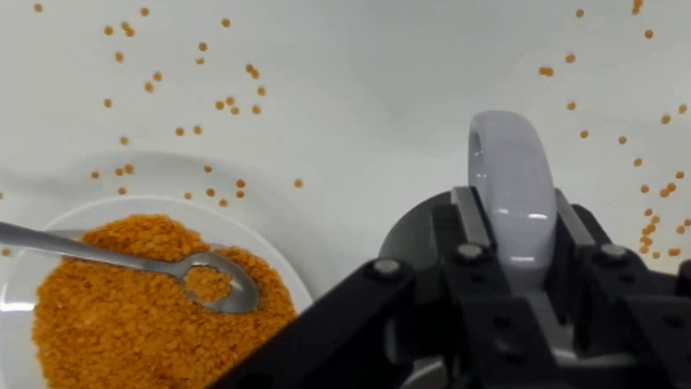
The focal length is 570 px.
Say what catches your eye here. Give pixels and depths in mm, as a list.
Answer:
- plate (15, 350): 355 mm
- spoon (119, 258): 328 mm

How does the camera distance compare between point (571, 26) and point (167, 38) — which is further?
point (167, 38)

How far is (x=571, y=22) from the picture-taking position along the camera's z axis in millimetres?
280

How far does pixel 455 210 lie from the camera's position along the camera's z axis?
0.147 meters

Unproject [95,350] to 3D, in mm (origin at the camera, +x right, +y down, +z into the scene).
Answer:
(-143, 89, 352)

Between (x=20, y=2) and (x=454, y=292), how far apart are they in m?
0.301

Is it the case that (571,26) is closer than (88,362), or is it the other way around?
(571,26)

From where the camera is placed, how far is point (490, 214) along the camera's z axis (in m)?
0.142

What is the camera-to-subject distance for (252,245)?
1.054ft

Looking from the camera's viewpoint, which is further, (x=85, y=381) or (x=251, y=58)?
(x=85, y=381)

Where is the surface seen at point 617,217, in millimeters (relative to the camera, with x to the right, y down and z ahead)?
(150, 13, 306)

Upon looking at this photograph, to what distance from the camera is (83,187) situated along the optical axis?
1.097 feet

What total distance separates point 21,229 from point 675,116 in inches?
13.90

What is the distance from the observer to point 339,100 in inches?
11.99

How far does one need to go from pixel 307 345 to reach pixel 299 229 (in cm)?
22.9

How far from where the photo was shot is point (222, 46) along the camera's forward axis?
30.3 cm

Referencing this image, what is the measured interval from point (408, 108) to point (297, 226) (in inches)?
3.59

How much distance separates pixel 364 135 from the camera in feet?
1.011
